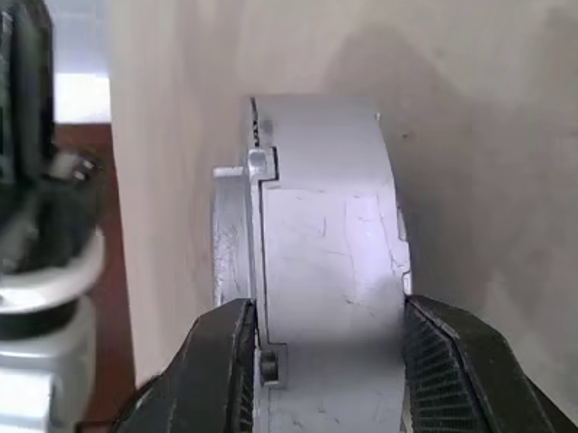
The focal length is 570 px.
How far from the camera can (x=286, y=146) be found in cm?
10.2

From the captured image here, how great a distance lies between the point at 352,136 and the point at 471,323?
0.04 m

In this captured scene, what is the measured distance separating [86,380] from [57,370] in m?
0.02

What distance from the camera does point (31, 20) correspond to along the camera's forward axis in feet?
0.48

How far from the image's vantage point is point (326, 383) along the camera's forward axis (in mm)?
92

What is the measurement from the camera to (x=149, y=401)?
0.221ft

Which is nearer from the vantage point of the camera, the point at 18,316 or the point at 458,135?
the point at 458,135

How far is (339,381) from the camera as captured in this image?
0.303 ft

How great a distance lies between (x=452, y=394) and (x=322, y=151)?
48 millimetres

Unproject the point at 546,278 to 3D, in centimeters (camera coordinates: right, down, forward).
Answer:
(4.5, 1.1, 9.9)

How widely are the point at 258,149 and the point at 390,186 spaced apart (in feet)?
0.08

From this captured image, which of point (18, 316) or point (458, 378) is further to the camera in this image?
point (18, 316)

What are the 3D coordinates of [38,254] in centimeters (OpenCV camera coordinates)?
(-8.3, 1.2, 18.6)

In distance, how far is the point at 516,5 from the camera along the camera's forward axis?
100mm

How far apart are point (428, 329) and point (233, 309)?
0.03 metres

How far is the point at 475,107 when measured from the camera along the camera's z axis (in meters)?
0.11

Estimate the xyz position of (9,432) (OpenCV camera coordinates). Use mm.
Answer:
(-113, 88, 222)

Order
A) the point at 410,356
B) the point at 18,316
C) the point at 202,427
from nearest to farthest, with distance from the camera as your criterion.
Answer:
the point at 202,427
the point at 410,356
the point at 18,316

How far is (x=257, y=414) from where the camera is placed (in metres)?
0.09

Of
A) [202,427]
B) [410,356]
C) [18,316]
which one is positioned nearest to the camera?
[202,427]

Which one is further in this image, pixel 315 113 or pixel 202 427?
pixel 315 113

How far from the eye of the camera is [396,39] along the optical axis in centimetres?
13.1

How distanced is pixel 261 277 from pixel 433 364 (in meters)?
0.03
